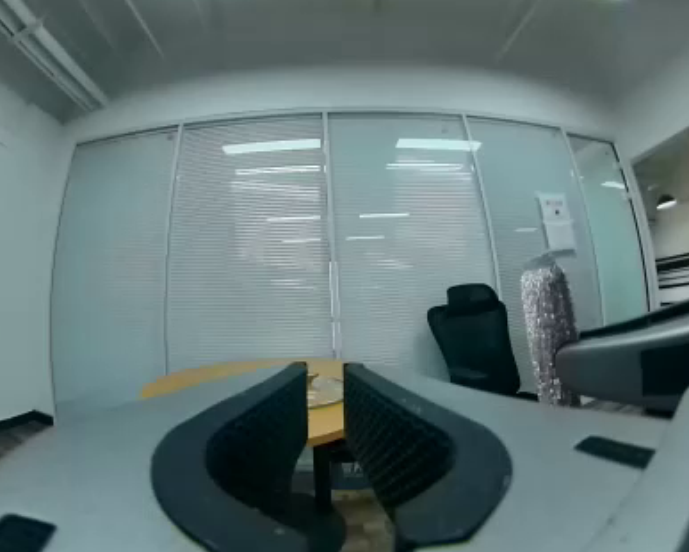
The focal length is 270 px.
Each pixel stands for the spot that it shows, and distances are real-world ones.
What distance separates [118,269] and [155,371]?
2.326ft

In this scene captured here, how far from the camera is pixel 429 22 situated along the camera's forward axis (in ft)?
5.812

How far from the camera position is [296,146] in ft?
5.251

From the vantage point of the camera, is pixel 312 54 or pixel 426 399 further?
pixel 312 54

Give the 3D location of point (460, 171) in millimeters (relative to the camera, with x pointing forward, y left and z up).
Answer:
(1686, -802, 690)

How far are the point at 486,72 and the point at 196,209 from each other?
256.0 cm

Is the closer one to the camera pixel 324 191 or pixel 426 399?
pixel 426 399

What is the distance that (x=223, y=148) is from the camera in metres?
1.552

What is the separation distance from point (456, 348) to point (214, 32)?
298.2 centimetres

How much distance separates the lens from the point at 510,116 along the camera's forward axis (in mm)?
1741

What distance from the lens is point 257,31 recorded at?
5.308ft

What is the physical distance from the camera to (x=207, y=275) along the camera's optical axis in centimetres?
148.6

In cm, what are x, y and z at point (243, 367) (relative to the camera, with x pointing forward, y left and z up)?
(125.2, 48.9, -46.3)

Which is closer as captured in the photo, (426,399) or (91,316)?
(426,399)

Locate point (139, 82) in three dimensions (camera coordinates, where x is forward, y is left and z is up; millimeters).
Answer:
(1495, 1685, 1571)

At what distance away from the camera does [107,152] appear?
4.778ft

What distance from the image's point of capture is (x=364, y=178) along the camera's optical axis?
1620 mm

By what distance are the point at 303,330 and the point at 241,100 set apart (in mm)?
1631

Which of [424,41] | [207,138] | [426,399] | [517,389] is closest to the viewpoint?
[426,399]

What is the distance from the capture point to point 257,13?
5.342 feet

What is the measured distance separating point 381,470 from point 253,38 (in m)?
2.625

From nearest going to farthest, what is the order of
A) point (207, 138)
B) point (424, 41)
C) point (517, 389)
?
1. point (517, 389)
2. point (207, 138)
3. point (424, 41)

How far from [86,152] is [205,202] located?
50.19 inches
